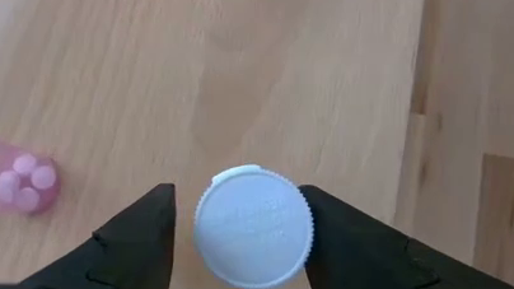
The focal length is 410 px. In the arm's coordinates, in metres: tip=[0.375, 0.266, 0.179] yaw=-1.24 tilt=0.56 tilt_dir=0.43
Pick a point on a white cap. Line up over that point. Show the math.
White cap: at (252, 213)
Where the gripper would land: (244, 205)
Gap right in the image ≈ 0.001 m
Gap up in the image ≈ -0.003 m
Image right, in the arm's axes = (cos(yaw), sin(yaw)) = (cos(-1.24), sin(-1.24)) = (0.325, -0.946)
Image up, in the arm's axes = (-sin(yaw), cos(yaw)) = (0.946, 0.325)
Move = gap right × image right + gap up × image up = 0.001 × (0.325, -0.946) + (-0.003) × (0.946, 0.325) = (-0.003, -0.002) m
New position = tip + move = (0.375, 0.266) + (-0.003, -0.002) = (0.372, 0.264) m
Length of the move = √((-0.003)² + (-0.002)²) = 0.004 m
Lined up already (within 0.02 m)? 0.004 < 0.02, so yes
